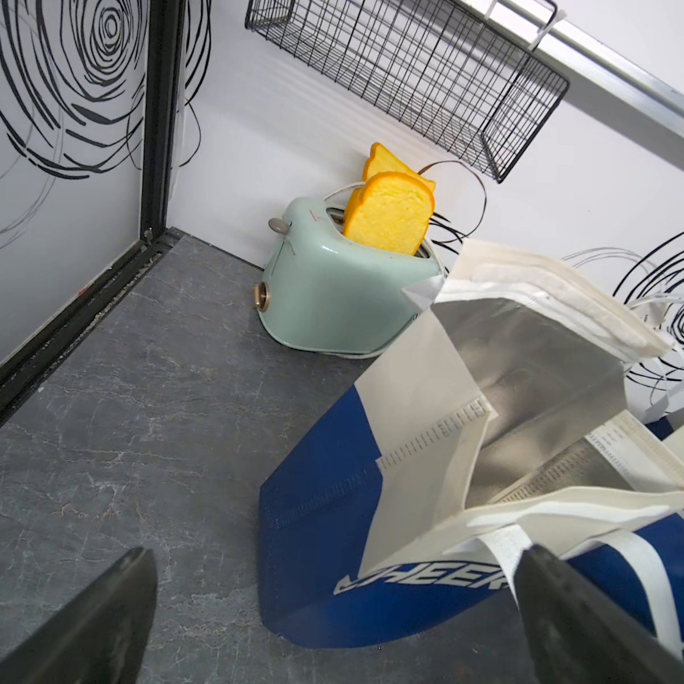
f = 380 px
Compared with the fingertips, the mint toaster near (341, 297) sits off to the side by 0.01 m right.
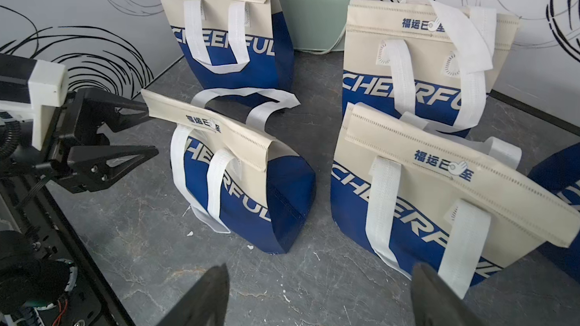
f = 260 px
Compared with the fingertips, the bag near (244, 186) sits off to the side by 0.08 m left.
